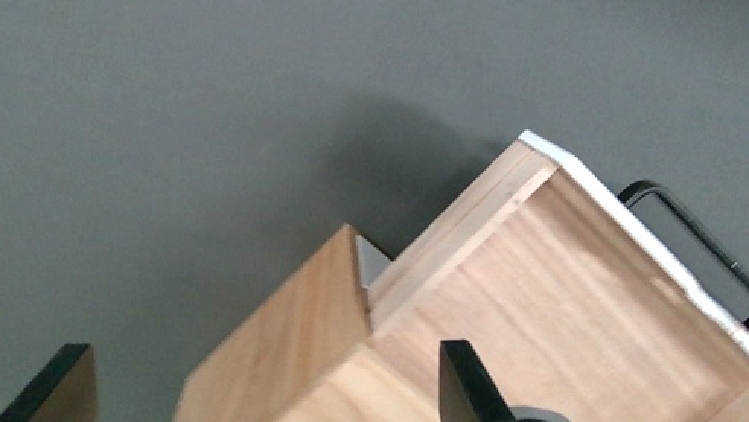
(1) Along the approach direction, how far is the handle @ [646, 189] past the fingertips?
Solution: 258mm
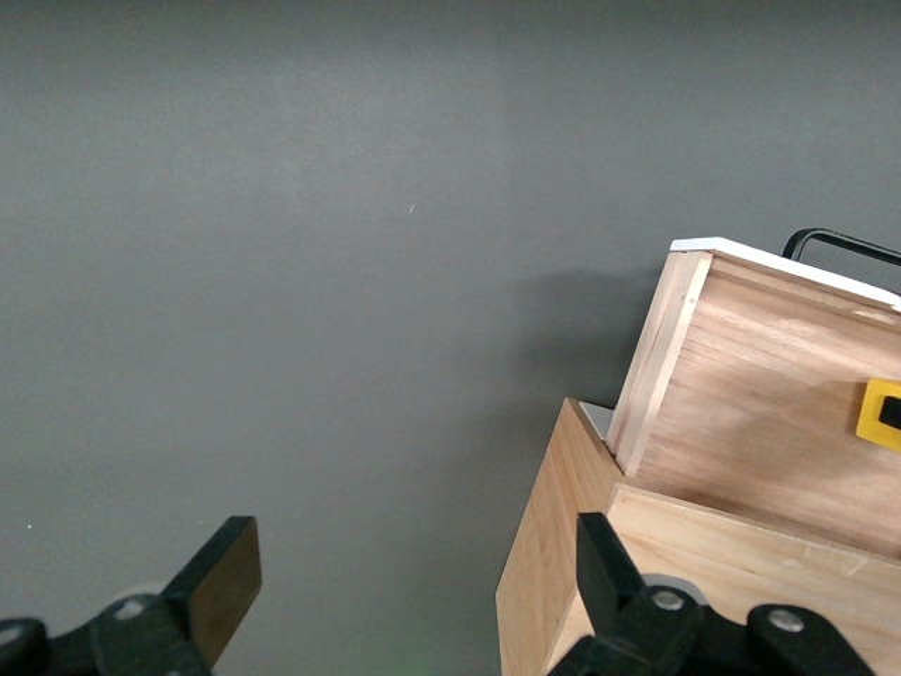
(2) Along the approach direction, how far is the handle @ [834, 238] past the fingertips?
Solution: 258mm
